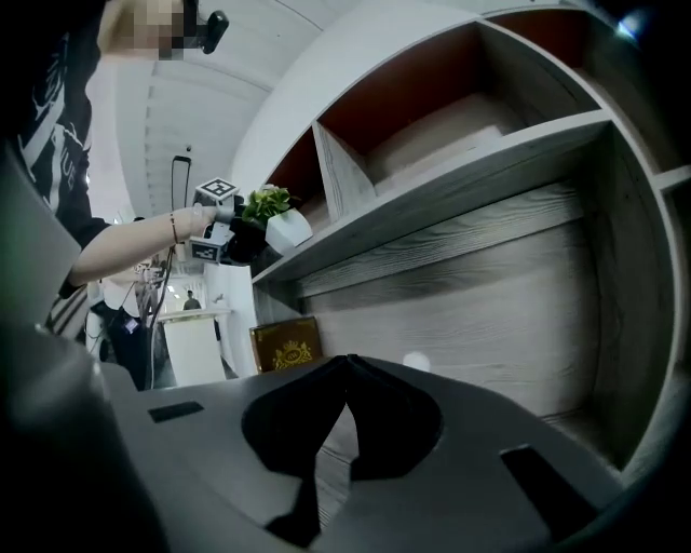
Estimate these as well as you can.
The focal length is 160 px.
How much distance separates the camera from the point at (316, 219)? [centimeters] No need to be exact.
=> Somewhere near 41 cm.
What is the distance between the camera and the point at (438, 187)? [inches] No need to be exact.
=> That's 5 in.
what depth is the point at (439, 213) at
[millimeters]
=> Around 179 mm.
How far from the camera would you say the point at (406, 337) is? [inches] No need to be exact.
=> Depth: 10 in.
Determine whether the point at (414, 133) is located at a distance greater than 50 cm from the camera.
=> no
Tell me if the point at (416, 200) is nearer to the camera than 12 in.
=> yes
